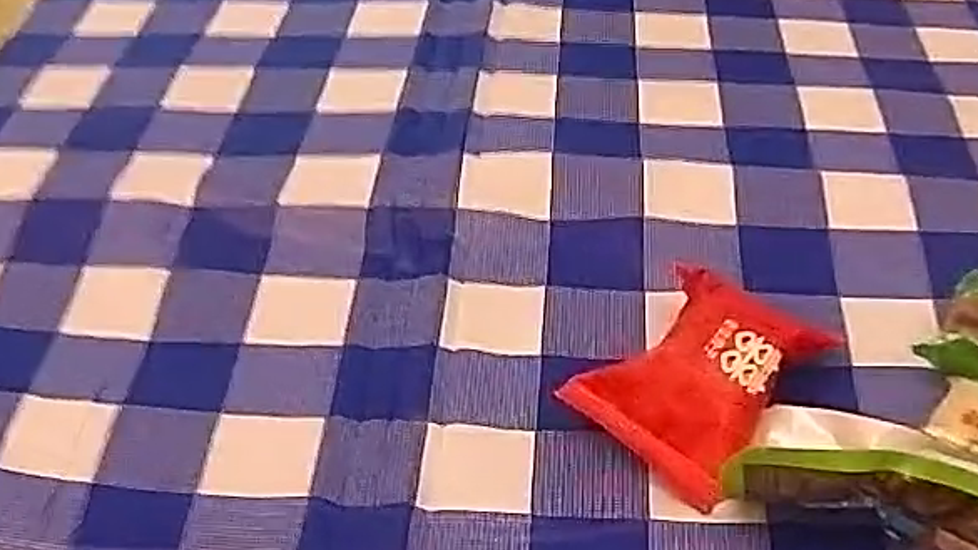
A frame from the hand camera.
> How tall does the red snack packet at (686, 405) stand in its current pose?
Around 0.024 m
